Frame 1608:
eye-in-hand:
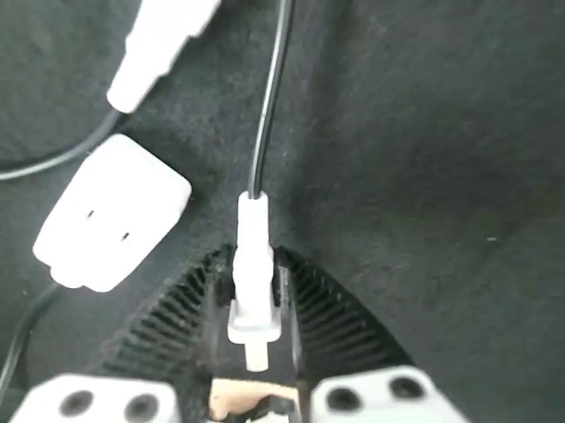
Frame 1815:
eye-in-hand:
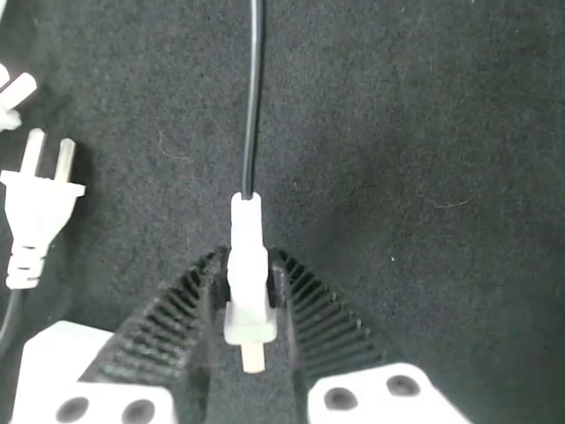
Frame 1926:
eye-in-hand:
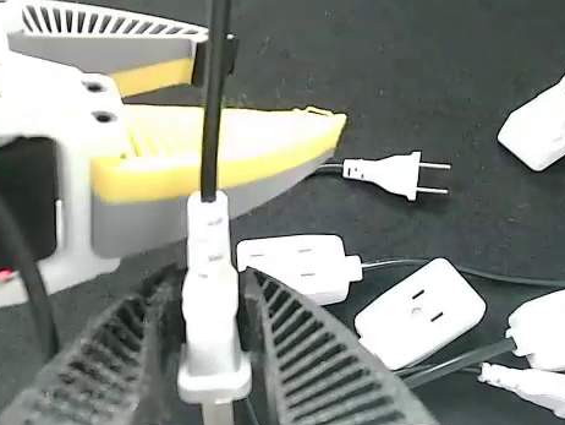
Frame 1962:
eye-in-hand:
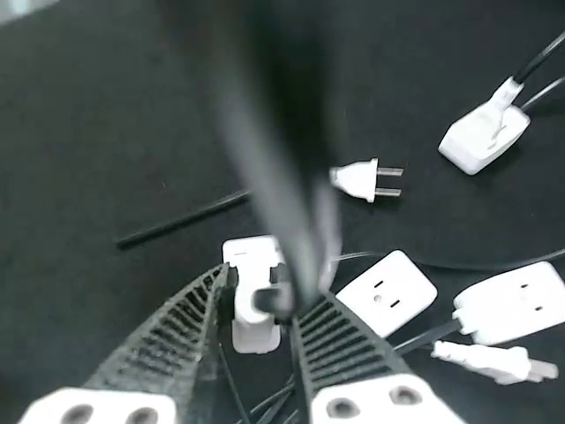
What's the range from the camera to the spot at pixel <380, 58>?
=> 28.9cm
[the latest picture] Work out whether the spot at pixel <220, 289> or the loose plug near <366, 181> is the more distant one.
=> the loose plug near <366, 181>
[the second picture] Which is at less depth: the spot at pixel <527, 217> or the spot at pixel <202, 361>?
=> the spot at pixel <202, 361>
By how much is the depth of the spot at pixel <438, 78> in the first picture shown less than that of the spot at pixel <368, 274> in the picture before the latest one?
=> 15.9cm
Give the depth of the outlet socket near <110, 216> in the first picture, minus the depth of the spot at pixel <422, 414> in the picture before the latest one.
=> 3.2cm
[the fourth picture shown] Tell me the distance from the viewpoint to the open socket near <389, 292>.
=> 19.5cm
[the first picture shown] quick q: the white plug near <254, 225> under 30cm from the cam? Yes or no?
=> yes
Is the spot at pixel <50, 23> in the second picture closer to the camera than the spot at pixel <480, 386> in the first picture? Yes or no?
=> yes
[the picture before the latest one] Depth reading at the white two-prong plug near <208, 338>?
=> 11.4cm
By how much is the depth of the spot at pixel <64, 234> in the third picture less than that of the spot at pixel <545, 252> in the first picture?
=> 3.1cm
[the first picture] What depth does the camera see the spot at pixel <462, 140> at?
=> 11.8cm
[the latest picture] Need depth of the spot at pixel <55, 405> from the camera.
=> 7.1cm
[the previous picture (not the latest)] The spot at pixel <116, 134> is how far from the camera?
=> 10.2cm
